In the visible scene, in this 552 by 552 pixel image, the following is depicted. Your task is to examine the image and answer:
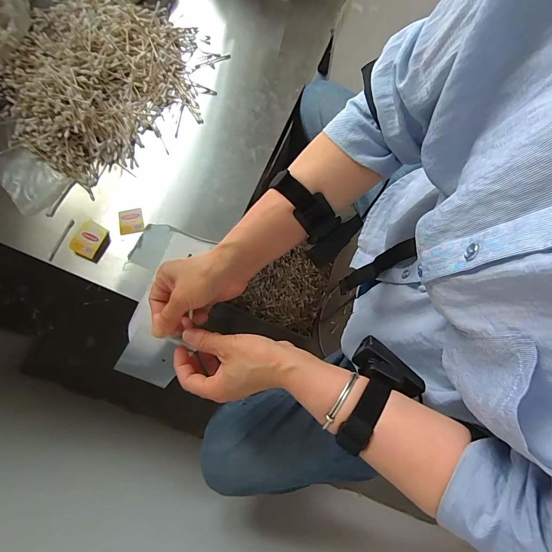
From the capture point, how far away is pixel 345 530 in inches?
25.16

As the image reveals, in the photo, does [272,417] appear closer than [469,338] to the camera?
No

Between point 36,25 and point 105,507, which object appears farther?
point 105,507

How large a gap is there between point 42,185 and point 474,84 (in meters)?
0.603

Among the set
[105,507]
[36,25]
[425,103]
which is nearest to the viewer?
[425,103]

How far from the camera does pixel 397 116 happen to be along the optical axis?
0.294m

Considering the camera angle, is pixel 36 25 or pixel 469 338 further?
pixel 36 25

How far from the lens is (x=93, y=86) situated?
559 mm

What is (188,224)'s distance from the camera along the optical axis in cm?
53.8

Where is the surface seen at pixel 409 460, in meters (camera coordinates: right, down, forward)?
(0.108, 0.149, 0.268)

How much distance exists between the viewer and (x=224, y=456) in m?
0.446

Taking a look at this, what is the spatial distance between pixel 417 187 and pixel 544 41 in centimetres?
28.0

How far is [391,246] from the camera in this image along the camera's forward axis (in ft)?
1.369

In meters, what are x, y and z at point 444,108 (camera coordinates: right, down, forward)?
(0.126, -0.125, 0.248)

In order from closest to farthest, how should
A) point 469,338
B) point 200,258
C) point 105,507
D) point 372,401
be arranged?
point 469,338, point 372,401, point 200,258, point 105,507

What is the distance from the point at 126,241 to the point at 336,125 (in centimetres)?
36.6

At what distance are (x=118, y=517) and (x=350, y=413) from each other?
2.438 ft

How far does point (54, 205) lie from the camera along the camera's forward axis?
53.5 centimetres

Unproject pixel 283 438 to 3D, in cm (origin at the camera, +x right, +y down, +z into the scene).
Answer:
(1.0, 21.1, 43.1)

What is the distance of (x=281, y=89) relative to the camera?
61.0 cm

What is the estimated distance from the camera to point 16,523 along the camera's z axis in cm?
69.9

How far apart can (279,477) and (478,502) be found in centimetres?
25.2

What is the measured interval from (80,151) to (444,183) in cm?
55.7
